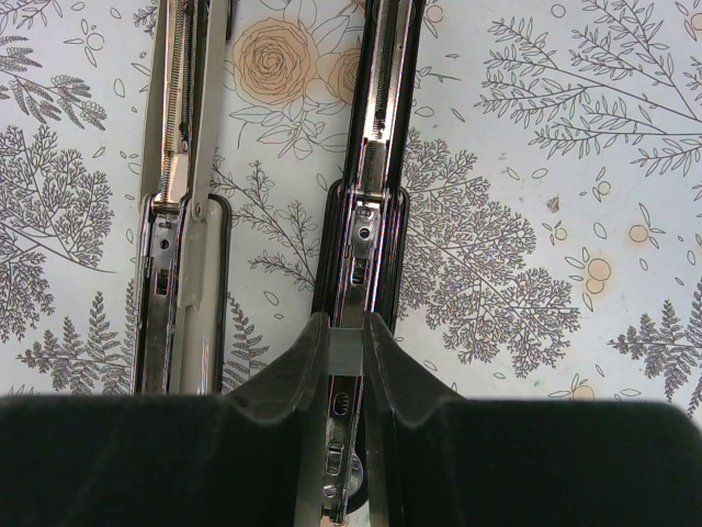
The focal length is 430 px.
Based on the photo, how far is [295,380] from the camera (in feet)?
0.286

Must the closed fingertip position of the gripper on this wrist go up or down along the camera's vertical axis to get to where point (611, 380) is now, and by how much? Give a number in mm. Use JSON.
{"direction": "down", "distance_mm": 34}

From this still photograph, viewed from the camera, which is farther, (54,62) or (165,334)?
(54,62)

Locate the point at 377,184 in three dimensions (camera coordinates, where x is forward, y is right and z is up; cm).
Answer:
(17.1, 1.0, 3.3)

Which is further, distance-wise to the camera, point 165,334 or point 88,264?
point 88,264

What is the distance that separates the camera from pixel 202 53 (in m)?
0.177

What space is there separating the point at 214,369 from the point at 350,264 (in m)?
0.087

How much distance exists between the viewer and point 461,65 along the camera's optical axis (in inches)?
7.68

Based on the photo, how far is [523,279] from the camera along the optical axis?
20.0 cm

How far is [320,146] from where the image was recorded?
20.0cm

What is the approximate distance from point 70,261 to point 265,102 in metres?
0.122

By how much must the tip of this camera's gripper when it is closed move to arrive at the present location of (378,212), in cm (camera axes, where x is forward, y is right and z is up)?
(2.4, 1.2, 4.1)

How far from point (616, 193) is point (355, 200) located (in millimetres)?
123

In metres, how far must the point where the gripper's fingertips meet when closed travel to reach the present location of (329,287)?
0.037

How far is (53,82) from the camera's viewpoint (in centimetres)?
20.2

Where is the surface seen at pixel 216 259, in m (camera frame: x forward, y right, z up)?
(0.196, -0.061, 0.004)

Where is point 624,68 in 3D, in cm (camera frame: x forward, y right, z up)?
(19.3, 12.4, 9.0)

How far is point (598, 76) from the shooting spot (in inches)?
7.61

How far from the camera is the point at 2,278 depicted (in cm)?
20.9

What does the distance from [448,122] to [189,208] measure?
0.395 ft

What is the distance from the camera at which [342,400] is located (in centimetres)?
17.7

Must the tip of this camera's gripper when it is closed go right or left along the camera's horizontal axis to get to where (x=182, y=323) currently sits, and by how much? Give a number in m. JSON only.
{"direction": "left", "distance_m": 0.071}

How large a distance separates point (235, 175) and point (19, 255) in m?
0.114
